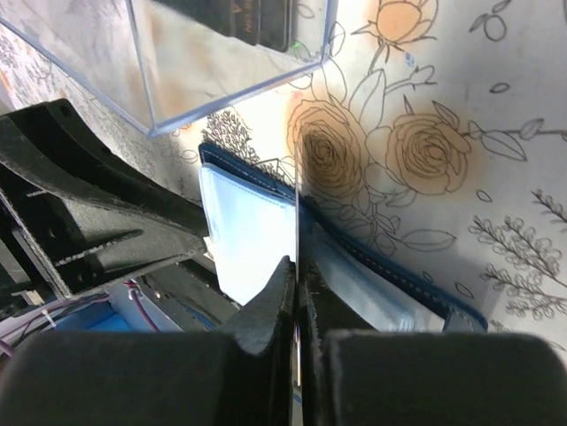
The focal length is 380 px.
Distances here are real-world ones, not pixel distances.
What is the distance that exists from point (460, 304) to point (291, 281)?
2.40 inches

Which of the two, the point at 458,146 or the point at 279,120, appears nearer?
the point at 458,146

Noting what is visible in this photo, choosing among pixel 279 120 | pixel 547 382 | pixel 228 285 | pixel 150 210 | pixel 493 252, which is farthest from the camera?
pixel 228 285

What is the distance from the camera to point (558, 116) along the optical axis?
0.083 meters

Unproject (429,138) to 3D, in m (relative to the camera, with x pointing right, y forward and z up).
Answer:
(0.042, 0.109, 0.022)

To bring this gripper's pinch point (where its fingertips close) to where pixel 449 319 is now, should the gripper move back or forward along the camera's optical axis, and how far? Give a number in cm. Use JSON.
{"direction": "back", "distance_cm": 1.8}

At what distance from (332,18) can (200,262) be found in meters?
0.228

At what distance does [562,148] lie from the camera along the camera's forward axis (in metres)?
0.085

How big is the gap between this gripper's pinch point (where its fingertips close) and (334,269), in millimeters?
20

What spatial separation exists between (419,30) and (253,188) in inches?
4.10

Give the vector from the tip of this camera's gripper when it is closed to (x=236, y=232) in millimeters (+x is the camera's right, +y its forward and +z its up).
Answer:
(-31, 58, 9)

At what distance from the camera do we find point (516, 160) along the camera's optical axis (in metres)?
0.094

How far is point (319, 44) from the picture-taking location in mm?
121

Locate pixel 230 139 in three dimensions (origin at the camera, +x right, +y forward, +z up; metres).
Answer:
(-0.025, 0.187, 0.035)

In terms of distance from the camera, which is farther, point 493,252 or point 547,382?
point 493,252

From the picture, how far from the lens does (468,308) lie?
12.7 cm

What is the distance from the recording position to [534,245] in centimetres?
10.0

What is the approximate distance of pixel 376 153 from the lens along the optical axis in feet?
0.414

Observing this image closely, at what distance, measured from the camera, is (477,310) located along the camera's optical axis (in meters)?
0.125

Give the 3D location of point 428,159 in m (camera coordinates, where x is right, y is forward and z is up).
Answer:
(0.043, 0.113, 0.016)

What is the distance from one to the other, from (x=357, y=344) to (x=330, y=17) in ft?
0.357

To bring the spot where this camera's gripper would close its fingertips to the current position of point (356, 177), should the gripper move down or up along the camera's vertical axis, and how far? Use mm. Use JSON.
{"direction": "up", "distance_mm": 33}

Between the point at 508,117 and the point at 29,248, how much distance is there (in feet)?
0.739

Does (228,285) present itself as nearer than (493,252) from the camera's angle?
No

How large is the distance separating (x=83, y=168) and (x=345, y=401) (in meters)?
0.236

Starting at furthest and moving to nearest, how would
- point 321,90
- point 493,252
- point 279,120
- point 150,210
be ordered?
point 150,210, point 279,120, point 321,90, point 493,252

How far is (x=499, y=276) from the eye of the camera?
0.370ft
